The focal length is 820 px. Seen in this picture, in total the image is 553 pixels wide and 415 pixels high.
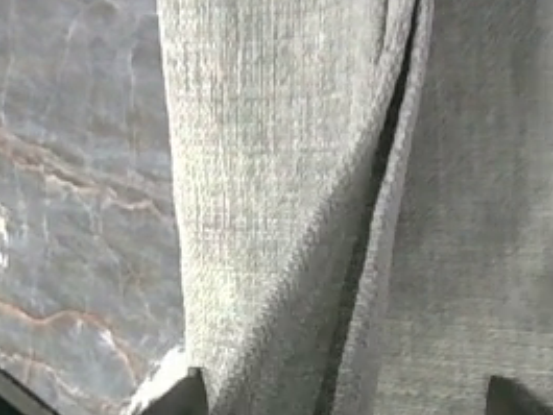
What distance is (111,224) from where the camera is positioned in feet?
0.665

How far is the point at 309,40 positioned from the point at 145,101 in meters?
0.044

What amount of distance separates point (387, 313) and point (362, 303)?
0.021 m

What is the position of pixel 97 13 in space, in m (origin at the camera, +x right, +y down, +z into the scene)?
(-0.039, -0.043, 0.191)

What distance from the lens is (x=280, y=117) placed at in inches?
6.83

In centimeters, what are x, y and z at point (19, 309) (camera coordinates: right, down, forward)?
(-6.8, 2.8, 22.3)

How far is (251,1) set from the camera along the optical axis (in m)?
0.170

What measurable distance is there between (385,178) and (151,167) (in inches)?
2.44

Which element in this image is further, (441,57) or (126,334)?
(126,334)

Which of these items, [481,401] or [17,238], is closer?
[481,401]

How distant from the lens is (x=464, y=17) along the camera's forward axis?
0.509 ft

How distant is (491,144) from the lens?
158 millimetres

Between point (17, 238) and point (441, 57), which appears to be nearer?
point (441, 57)

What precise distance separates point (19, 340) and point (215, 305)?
0.065 metres

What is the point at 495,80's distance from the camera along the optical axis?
0.155 m

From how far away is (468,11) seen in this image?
15.5 cm

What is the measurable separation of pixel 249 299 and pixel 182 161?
3.5 centimetres

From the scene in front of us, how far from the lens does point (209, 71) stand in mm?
178

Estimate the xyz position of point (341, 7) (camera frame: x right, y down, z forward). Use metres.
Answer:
(0.013, -0.039, 0.162)

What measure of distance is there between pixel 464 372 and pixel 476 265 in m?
0.024

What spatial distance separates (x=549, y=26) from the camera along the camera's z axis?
14.9 centimetres
